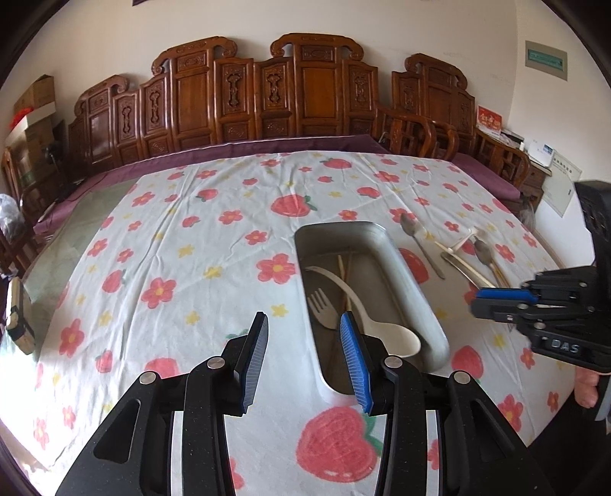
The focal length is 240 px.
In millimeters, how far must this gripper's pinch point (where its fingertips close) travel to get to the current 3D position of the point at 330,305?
129

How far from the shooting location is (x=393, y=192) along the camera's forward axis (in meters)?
0.481

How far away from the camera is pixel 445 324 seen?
24.8 cm

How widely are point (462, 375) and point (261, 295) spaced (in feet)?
0.800

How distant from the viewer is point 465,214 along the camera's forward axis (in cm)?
43.8

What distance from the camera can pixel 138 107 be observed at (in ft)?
2.933

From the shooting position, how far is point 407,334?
21.1 cm

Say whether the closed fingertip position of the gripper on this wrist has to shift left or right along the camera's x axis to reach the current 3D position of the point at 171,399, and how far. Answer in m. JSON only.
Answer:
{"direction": "left", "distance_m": 0.046}

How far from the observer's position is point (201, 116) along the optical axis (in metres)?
1.020

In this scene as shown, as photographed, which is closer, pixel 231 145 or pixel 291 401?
pixel 291 401

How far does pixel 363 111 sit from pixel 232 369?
1403mm

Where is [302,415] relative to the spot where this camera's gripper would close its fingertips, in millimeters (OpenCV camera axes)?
(-2, 108, 51)

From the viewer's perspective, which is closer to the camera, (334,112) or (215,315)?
(215,315)

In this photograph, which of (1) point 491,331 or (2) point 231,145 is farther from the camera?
(2) point 231,145

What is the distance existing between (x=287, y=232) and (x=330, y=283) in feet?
0.393

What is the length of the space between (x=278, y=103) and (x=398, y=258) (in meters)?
1.171

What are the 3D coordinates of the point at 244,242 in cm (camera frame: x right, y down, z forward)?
(-9.2, -2.6, 34.9)

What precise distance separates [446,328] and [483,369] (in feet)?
0.246

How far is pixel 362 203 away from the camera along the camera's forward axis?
43.8 centimetres

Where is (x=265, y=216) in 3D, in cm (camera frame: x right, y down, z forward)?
(-6.9, -7.6, 40.0)

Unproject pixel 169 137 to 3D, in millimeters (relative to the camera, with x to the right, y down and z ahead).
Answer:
(-771, -695, 1039)

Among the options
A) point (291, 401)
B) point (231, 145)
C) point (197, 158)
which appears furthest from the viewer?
point (231, 145)

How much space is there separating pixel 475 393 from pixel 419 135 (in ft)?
3.388

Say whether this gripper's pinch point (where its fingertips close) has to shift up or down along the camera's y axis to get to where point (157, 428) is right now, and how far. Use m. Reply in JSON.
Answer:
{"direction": "down", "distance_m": 0.017}

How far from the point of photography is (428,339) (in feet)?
0.676

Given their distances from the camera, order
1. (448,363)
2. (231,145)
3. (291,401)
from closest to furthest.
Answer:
(291,401)
(448,363)
(231,145)

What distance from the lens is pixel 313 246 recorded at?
0.313m
